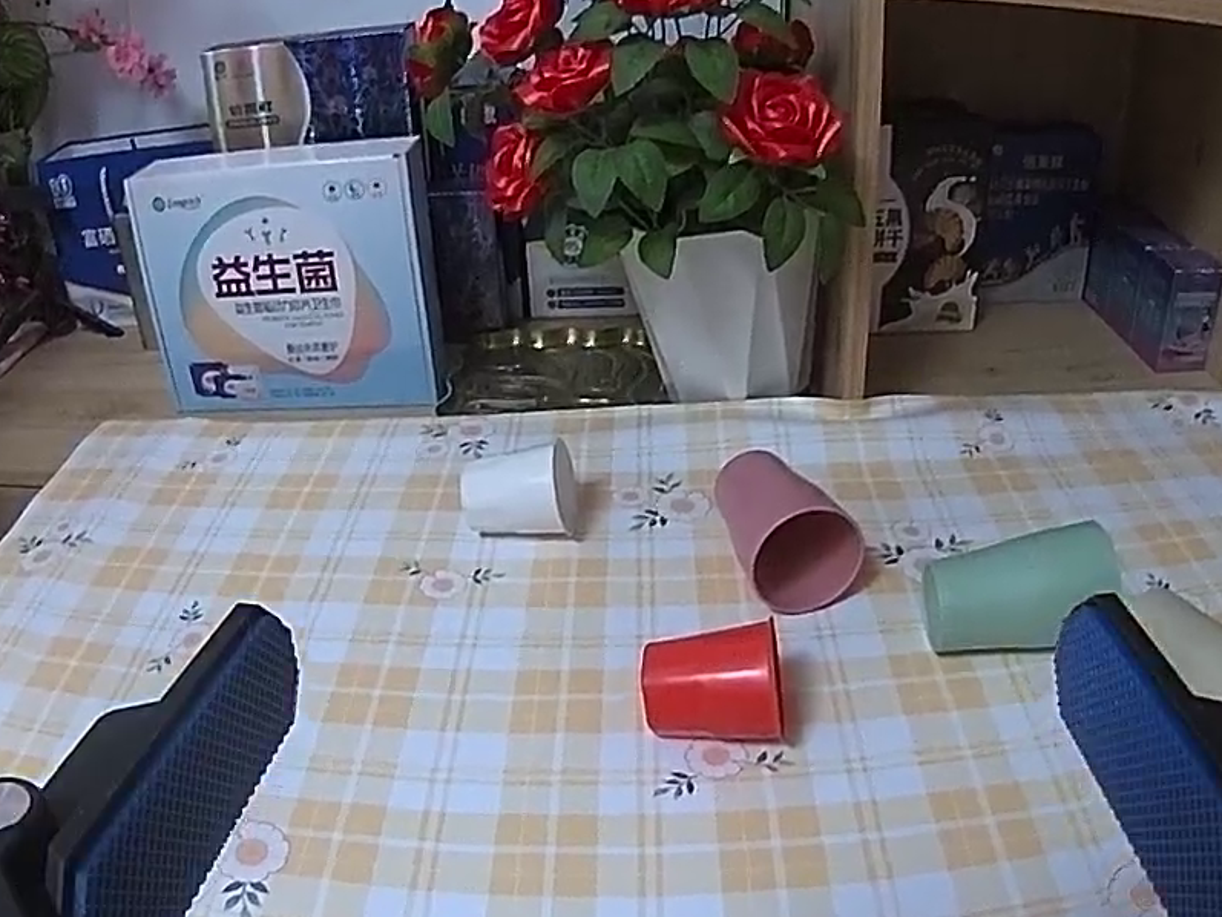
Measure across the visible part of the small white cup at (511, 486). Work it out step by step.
Physical size ~ 7.6 cm
Opposite edges: (462, 486), (575, 486)
Size in pixels = 575 - 462 = 113 px
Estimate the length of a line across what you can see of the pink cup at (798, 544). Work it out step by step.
Physical size ~ 11.2 cm
Opposite edges: (747, 451), (831, 603)
Size in pixels = sqrt((831 - 747)**2 + (603 - 451)**2) = 174 px
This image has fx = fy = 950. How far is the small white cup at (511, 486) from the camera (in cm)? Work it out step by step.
Distance = focal length * physical size / size in pixels = 950 * 7.6 / 113 = 63.9 cm
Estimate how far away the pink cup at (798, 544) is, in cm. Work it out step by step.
Distance = focal length * physical size / size in pixels = 950 * 11.2 / 174 = 61.1 cm
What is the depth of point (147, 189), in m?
0.75
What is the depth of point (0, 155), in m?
0.94
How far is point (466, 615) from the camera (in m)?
0.55
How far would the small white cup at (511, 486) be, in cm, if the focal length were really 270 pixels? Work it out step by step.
Distance = focal length * physical size / size in pixels = 270 * 7.6 / 113 = 18.2 cm
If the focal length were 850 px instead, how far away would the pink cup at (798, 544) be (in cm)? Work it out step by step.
Distance = focal length * physical size / size in pixels = 850 * 11.2 / 174 = 54.7 cm
